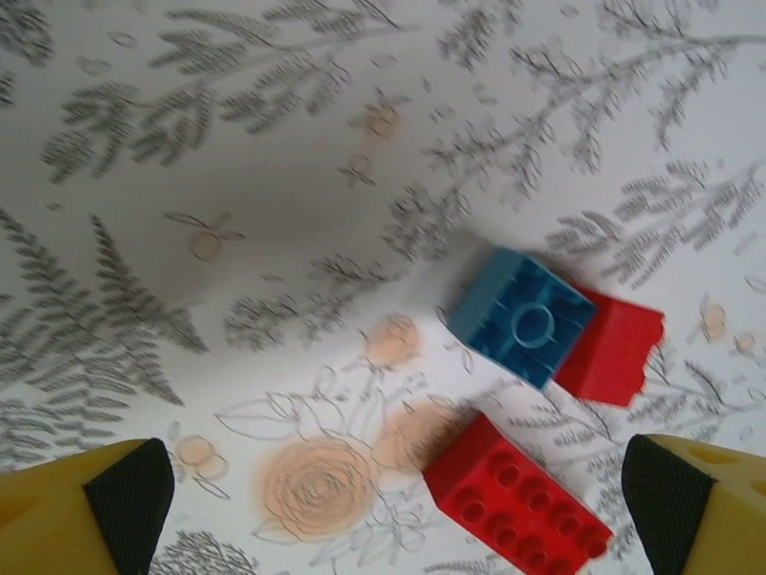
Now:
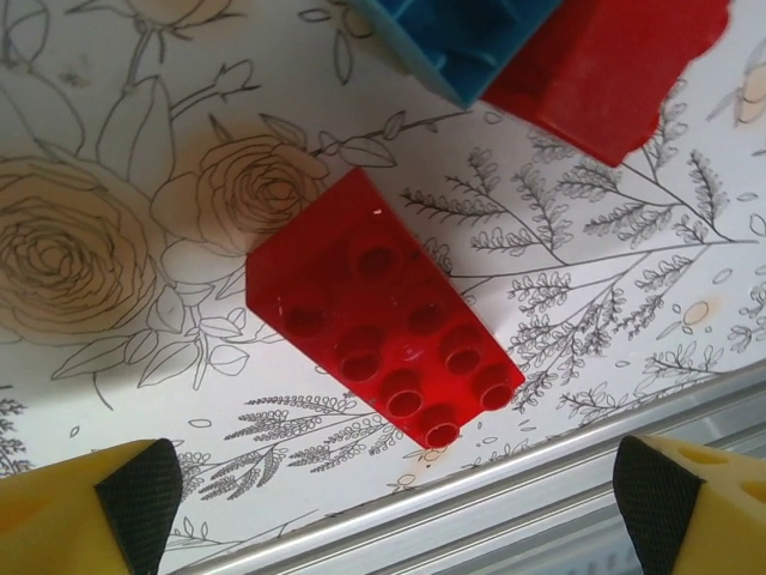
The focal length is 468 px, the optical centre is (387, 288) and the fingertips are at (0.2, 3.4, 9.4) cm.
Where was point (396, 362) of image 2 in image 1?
[525, 531]
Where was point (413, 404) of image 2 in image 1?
[541, 559]
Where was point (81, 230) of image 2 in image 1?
[337, 471]
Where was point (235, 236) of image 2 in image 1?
[416, 461]
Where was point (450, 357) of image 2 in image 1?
[558, 524]
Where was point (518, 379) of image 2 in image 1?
[608, 533]
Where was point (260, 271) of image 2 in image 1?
[437, 483]
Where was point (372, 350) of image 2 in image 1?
[511, 525]
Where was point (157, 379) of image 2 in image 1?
[369, 559]
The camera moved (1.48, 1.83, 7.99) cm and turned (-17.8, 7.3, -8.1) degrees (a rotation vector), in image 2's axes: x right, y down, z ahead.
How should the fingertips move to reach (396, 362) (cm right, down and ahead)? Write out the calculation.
In image 1: (525, 531)
Lens distortion: small
With the camera's turn undone = (525, 531) rotated by (17.8, -7.3, 8.1) degrees = (430, 375)
Disparity in x = 430 - 396 = 34 px
Pixels from centre = 430 - 387 = 43 px
Depth = (focal length * move right - pixels from centre * move ahead) / disparity = (468 * 1.48 - 43 * 7.99) / 34 = (692.64 - 343.57) / 34 = 349.07 / 34 = 10.3 cm
Right of the camera = (x - centre x) * depth / focal length = (396 - 387) * 10.3 / 468 = 0.2 cm
Down from the camera = (y - centre y) * depth / focal length = (362 - 288) * 10.3 / 468 = 1.6 cm
From the fingertips = (right, down, depth) - fingertips = (0.2, 1.6, 10.3) - (0.2, 3.4, 9.4) = (0.0, -1.8, 0.9) cm
Between the fingers? no
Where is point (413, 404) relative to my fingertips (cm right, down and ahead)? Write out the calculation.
In image 1: (541, 559)
Lens distortion: small, but the parallax is too slight for a reliable depth
Estimated depth ≈ 10.4 cm
Right of the camera = (x - centre x) * depth / focal length = (413 - 387) * 10.4 / 468 = 0.6 cm
Down from the camera = (y - centre y) * depth / focal length = (404 - 288) * 10.4 / 468 = 2.6 cm
From the fingertips = (right, down, depth) - fingertips = (0.6, 2.6, 10.4) - (0.2, 3.4, 9.4) = (0.4, -0.8, 1.0) cm
Between the fingers? maybe
